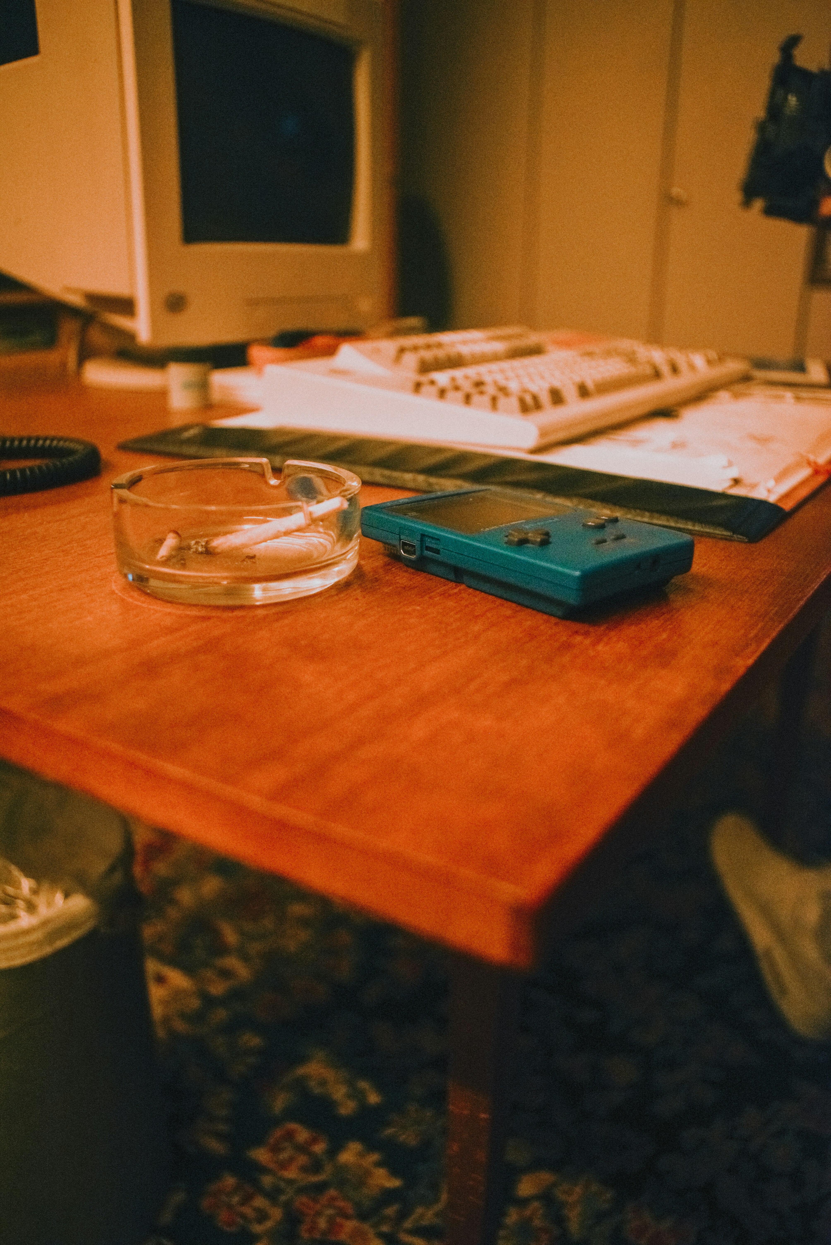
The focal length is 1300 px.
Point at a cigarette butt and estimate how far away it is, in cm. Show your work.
Location: (276, 525)
Edges: (209, 549), (347, 502)
Size in the image = √((347 − 209)² + (549 − 502)²) = 146 px
Real size ≈ 6.2 cm
Depth = focal length × real size ÷ size in the image = 1300 × 6.2 ÷ 146 = 55.2 cm
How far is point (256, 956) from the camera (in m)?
1.081
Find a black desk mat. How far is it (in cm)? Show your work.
Location: (477, 468)
Edges: (123, 443), (780, 518)
Size in the image = √((780 − 123)² + (518 − 443)²) = 661 px
Real size ≈ 35.3 cm
Depth = focal length × real size ÷ size in the image = 1300 × 35.3 ÷ 661 = 69.4 cm
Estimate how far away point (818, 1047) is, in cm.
97.5
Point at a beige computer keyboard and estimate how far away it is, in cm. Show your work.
Location: (488, 386)
Edges: (264, 394), (745, 375)
Size in the image = √((745 − 264)² + (394 − 375)²) = 481 px
Real size ≈ 31.0 cm
Depth = focal length × real size ÷ size in the image = 1300 × 31.0 ÷ 481 = 83.8 cm
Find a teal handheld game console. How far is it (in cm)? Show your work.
Location: (528, 548)
Edges: (361, 525), (687, 568)
Size in the image = √((687 − 361)² + (568 − 525)²) = 329 px
Real size ≈ 14.0 cm
Depth = focal length × real size ÷ size in the image = 1300 × 14.0 ÷ 329 = 55.3 cm
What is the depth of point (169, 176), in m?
0.973
